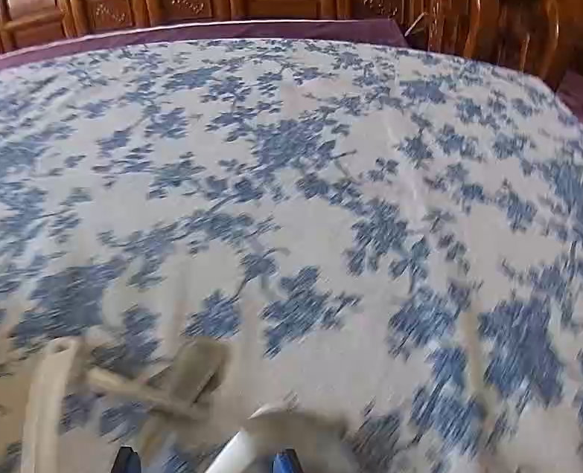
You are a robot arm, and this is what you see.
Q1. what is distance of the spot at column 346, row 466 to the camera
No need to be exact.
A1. Around 6 inches.

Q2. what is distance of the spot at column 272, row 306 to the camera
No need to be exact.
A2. Around 8 inches.

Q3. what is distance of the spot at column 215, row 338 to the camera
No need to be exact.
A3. Around 8 inches.

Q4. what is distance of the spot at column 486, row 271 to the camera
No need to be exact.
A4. Around 9 inches.

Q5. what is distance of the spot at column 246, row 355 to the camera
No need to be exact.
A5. Around 7 inches.

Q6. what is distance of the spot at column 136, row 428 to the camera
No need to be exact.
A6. Around 6 inches.

